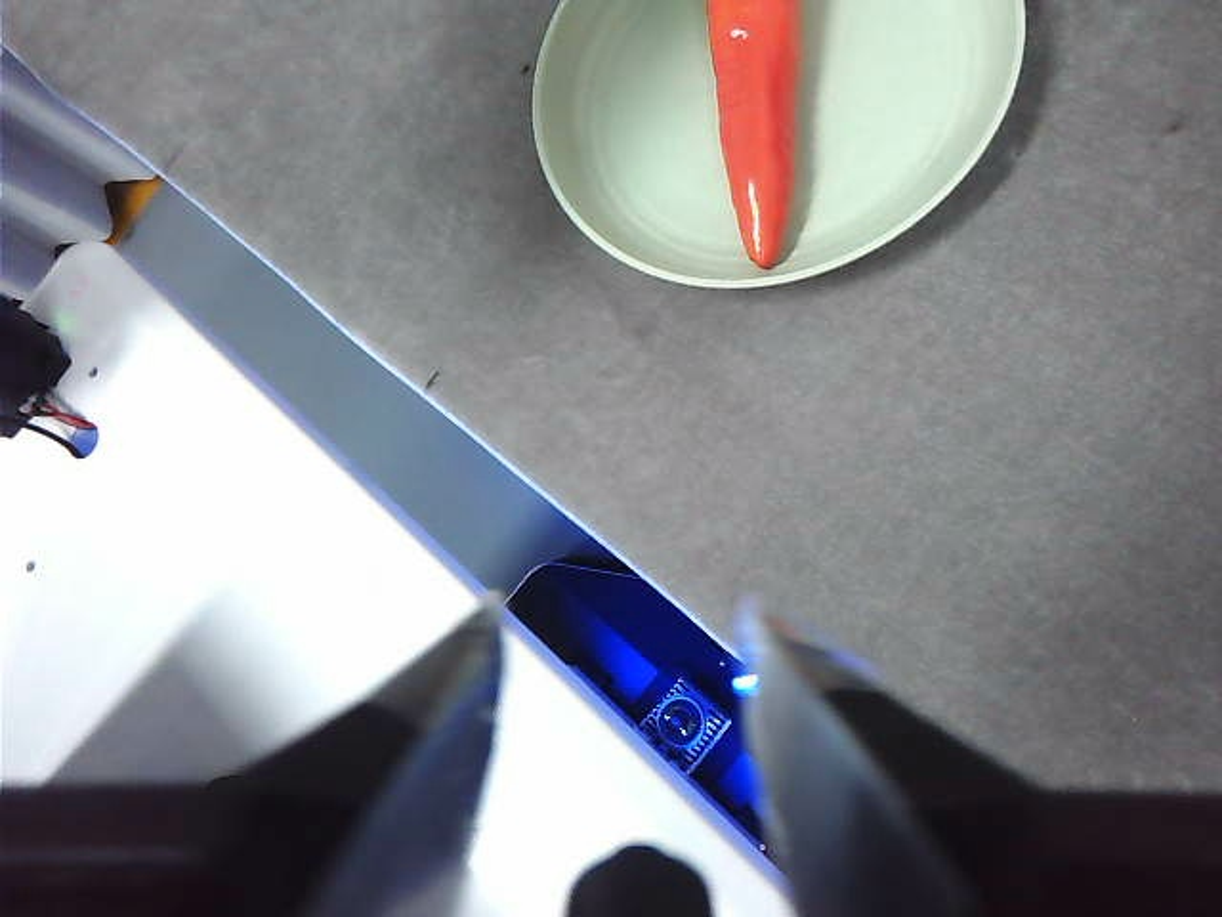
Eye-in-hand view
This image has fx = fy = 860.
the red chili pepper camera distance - 35.1 centimetres.
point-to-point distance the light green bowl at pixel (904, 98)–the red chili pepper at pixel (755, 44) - 6.4 centimetres.
